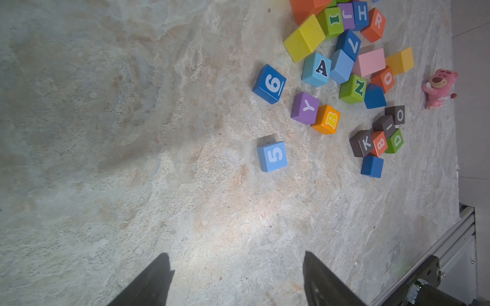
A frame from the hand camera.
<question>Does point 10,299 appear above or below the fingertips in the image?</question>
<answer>Below.</answer>
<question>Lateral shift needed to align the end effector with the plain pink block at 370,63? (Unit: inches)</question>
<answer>7.7 in right.</answer>
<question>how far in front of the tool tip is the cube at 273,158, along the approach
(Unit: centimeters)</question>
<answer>11.9 cm.</answer>
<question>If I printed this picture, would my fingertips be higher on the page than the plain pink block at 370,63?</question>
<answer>No.</answer>
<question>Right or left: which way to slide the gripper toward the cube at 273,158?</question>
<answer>Right.</answer>
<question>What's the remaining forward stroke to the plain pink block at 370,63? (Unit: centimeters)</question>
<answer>22.4 cm.</answer>
